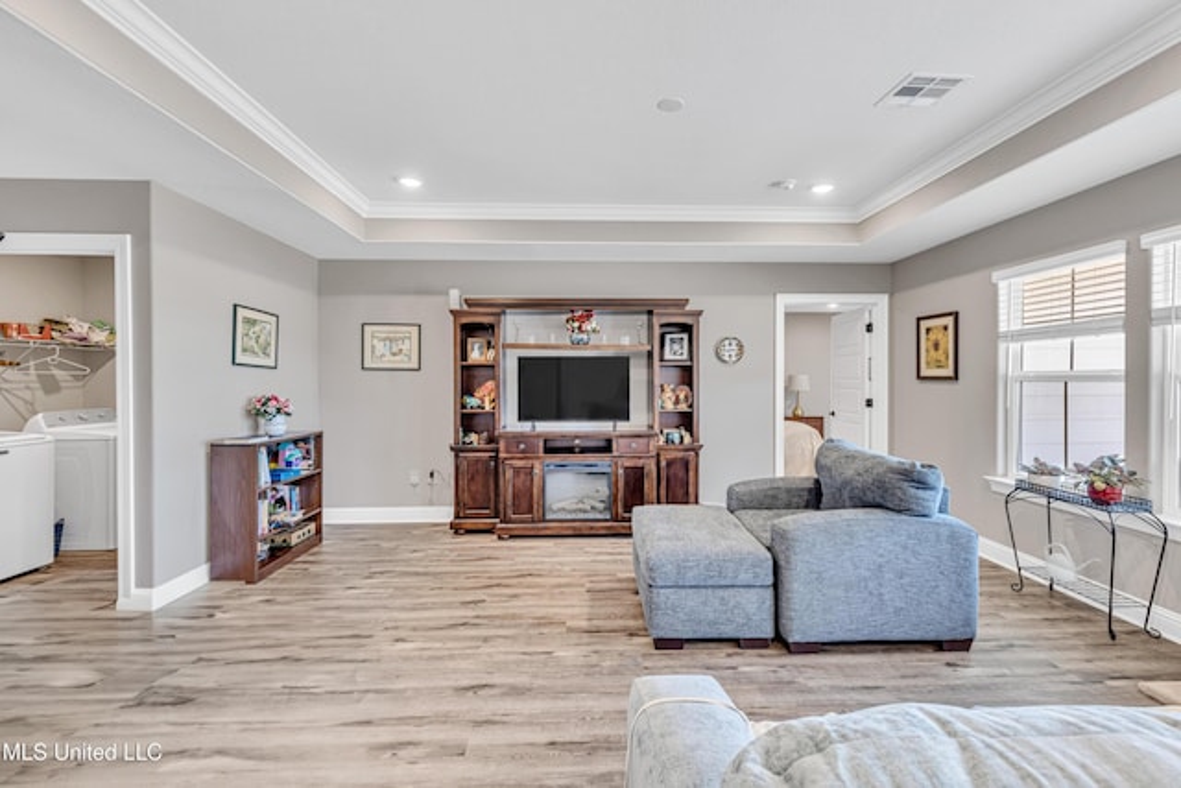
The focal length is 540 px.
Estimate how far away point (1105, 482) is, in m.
2.83
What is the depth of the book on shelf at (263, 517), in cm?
370.8
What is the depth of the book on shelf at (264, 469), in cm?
368.0
